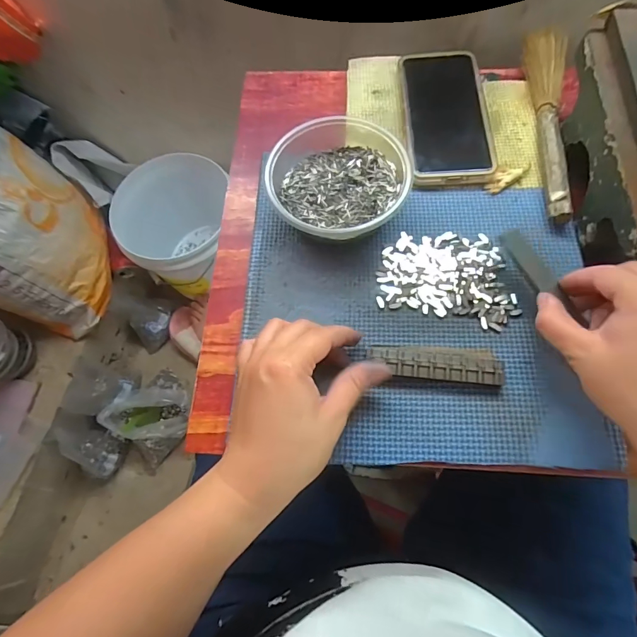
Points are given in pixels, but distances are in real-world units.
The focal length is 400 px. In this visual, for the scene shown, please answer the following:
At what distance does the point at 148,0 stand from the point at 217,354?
0.592 meters

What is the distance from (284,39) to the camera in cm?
57.4

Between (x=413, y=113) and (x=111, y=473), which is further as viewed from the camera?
(x=111, y=473)

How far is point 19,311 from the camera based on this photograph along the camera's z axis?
2.635 ft

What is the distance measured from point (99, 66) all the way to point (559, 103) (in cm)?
77.9

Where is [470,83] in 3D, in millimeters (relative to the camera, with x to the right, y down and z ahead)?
(147, -228, 390)

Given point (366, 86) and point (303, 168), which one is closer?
point (303, 168)

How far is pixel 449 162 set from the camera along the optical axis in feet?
1.188

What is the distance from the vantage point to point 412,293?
32.3 cm

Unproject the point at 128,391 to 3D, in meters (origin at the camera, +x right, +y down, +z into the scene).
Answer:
(-0.444, 0.171, 0.940)

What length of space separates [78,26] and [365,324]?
2.481 feet

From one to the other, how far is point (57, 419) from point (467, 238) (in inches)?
34.67

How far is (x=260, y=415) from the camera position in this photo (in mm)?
236

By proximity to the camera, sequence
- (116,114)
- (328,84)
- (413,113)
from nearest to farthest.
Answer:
(413,113) < (328,84) < (116,114)

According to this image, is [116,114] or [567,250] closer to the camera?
[567,250]

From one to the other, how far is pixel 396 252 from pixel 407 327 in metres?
0.066

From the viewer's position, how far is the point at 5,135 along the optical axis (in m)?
0.707

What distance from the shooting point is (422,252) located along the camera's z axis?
335 millimetres

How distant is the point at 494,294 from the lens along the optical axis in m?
0.316

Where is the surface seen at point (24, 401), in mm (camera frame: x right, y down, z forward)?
(-620, 175, 848)

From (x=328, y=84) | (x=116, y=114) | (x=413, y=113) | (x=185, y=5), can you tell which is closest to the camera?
(x=413, y=113)

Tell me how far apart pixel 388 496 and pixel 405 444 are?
77.0 cm

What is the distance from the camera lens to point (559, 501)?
0.363m
